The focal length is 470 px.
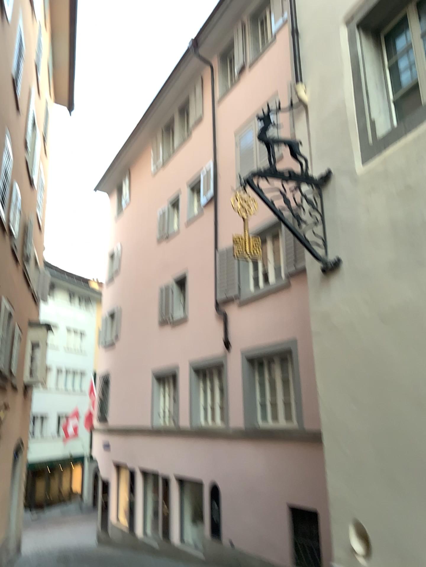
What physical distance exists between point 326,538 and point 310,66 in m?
4.61

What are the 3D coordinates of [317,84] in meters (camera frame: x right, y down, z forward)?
(1.05, -2.01, 4.80)

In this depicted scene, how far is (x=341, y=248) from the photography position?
430cm

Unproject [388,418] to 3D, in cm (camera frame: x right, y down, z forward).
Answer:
(133, 104, 361)

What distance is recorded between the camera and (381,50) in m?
4.28

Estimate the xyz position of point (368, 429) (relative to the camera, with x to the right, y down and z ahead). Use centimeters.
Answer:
(124, 119, 382)

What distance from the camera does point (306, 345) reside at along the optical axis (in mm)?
4770

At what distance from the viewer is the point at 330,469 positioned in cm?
424

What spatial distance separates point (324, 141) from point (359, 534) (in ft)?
11.5

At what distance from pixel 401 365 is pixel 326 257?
133 cm

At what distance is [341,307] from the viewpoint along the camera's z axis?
4.24 meters

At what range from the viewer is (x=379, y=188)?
388 centimetres

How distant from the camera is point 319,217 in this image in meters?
4.63

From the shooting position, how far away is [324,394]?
4.42 m

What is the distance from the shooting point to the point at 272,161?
15.5ft
